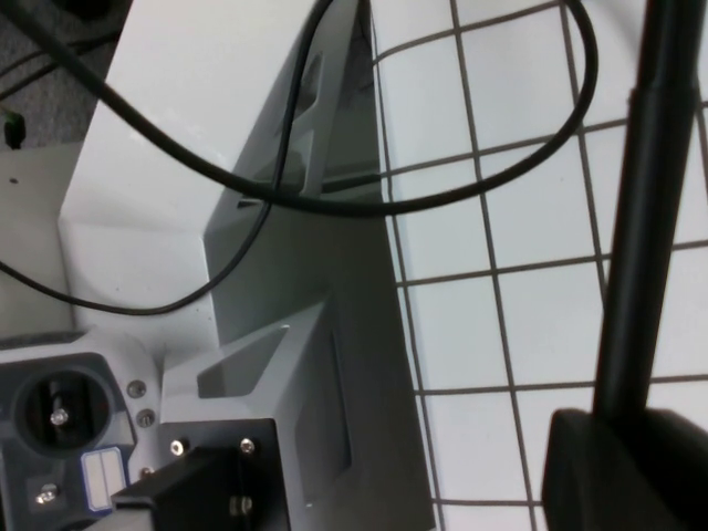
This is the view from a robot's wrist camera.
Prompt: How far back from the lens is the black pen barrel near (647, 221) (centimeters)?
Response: The z-distance from the camera to the black pen barrel near (647, 221) is 10.0 centimeters.

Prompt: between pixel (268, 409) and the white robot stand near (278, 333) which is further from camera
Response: Out of pixel (268, 409) and the white robot stand near (278, 333), the one further from the camera is the white robot stand near (278, 333).

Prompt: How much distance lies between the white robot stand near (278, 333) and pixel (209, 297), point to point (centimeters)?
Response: The vector from the white robot stand near (278, 333) to pixel (209, 297) has a length of 5.6 centimeters.

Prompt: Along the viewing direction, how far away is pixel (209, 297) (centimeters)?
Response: Pixel (209, 297) is at a depth of 47.1 centimeters.

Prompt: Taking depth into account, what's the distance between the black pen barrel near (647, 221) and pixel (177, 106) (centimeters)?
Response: A string stretched from the black pen barrel near (647, 221) to pixel (177, 106) would measure 33.0 centimeters.

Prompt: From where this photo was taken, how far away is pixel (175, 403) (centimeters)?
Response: The camera sees pixel (175, 403) at a depth of 37.4 centimeters.

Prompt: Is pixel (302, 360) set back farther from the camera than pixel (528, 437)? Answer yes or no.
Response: Yes.

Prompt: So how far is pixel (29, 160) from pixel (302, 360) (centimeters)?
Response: The estimated distance from pixel (302, 360) to pixel (29, 160) is 28.1 centimeters.

